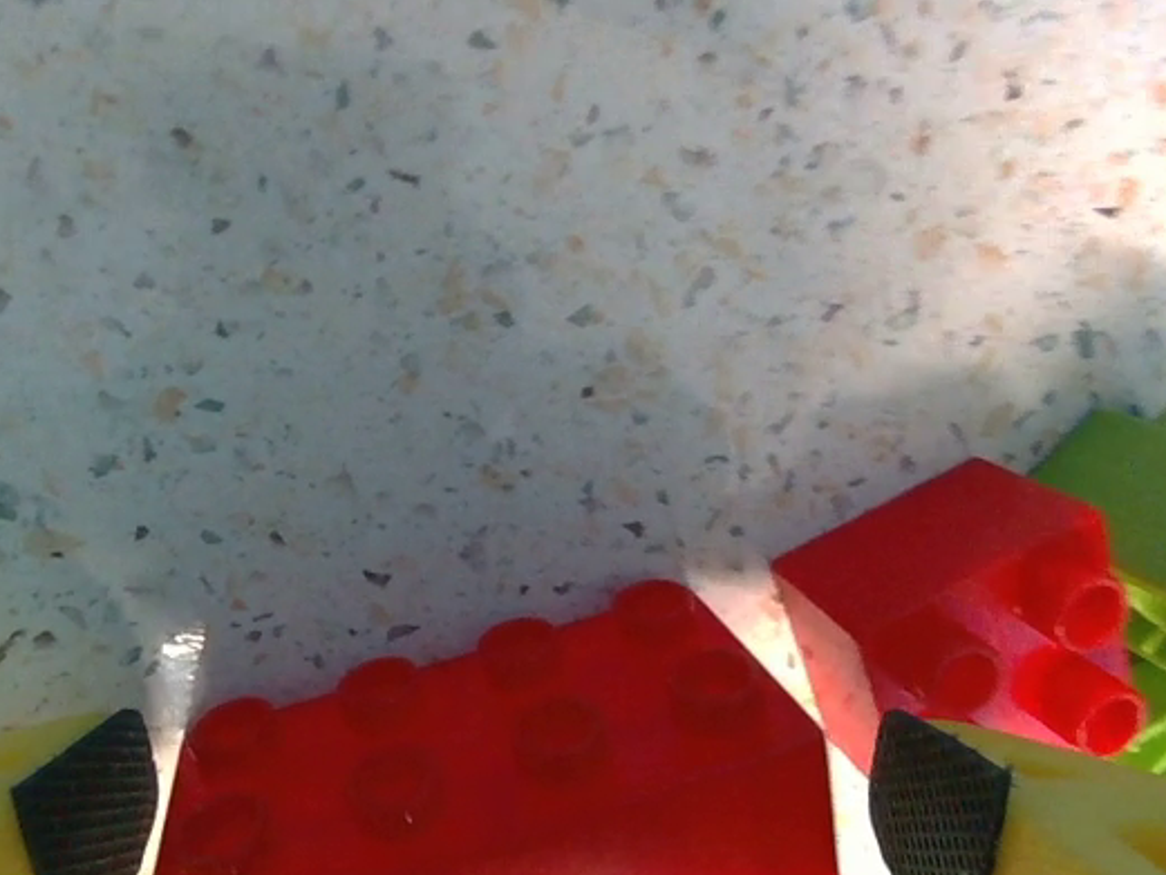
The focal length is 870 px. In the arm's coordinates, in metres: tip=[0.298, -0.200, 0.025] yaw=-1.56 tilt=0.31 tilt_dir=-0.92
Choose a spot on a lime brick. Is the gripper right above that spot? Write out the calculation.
Lime brick: at (1129, 511)
Where the gripper would land: (513, 761)
Error right in the picture ≈ 0.074 m
Error up in the picture ≈ 0.023 m
Picture right, in the arm's axes = (cos(yaw), sin(yaw)) = (cos(-1.56), sin(-1.56)) = (0.011, -1.000)
Picture up, in the arm's axes = (-sin(yaw), cos(yaw)) = (1.000, 0.011)
Move = error right × picture right + error up × picture up = 0.074 × (0.011, -1.000) + 0.023 × (1.000, 0.011) = (0.024, -0.074) m
Target = tip + move = (0.298, -0.200) + (0.024, -0.074) = (0.322, -0.274) m
Distance to move = √(0.024² + (-0.074)²) = 0.078 m
Lined up (within 0.02 m)? 0.078 ≥ 0.02, so no
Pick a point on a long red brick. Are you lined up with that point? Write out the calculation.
Long red brick: at (502, 768)
Where the gripper would land: (513, 761)
Error right in the picture ≈ -0.003 m
Error up in the picture ≈ 0.004 m
Picture right, in the arm's axes = (cos(yaw), sin(yaw)) = (cos(-1.56), sin(-1.56)) = (0.011, -1.000)
Picture up, in the arm's axes = (-sin(yaw), cos(yaw)) = (1.000, 0.011)
Move = error right × picture right + error up × picture up = -0.003 × (0.011, -1.000) + 0.004 × (1.000, 0.011) = (0.004, 0.003) m
Target = tip + move = (0.298, -0.200) + (0.004, 0.003) = (0.302, -0.197) m
Distance to move = √(0.004² + 0.003²) = 0.005 m
Lined up (within 0.02 m)? 0.005 < 0.02, so yes
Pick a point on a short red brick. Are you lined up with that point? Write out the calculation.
Short red brick: at (972, 600)
Where the gripper would land: (513, 761)
Error right in the picture ≈ 0.051 m
Error up in the picture ≈ 0.015 m
Picture right, in the arm's axes = (cos(yaw), sin(yaw)) = (cos(-1.56), sin(-1.56)) = (0.011, -1.000)
Picture up, in the arm's axes = (-sin(yaw), cos(yaw)) = (1.000, 0.011)
Move = error right × picture right + error up × picture up = 0.051 × (0.011, -1.000) + 0.015 × (1.000, 0.011) = (0.016, -0.051) m
Target = tip + move = (0.298, -0.200) + (0.016, -0.051) = (0.314, -0.251) m
Distance to move = √(0.016² + (-0.051)²) = 0.053 m
Lined up (within 0.02 m)? 0.053 ≥ 0.02, so no
